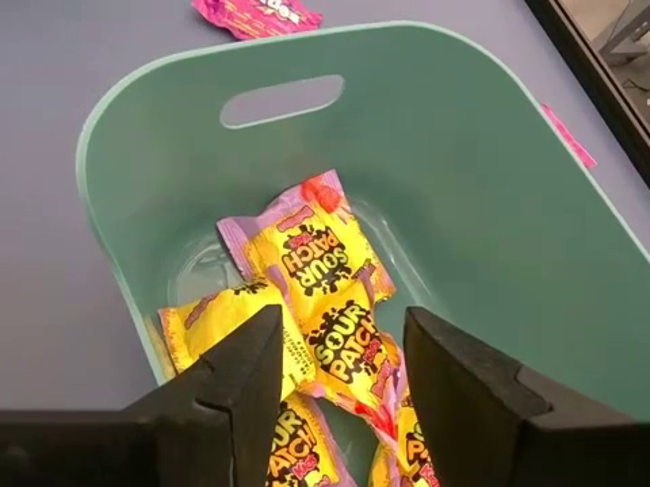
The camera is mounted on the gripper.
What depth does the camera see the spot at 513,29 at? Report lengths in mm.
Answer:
440 mm
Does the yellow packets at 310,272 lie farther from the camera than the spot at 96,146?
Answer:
Yep
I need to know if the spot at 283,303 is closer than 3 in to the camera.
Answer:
Nope
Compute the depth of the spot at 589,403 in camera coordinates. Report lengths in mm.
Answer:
64 mm
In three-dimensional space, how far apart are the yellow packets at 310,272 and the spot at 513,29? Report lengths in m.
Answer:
0.362 m
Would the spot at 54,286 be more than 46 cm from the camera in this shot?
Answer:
Nope
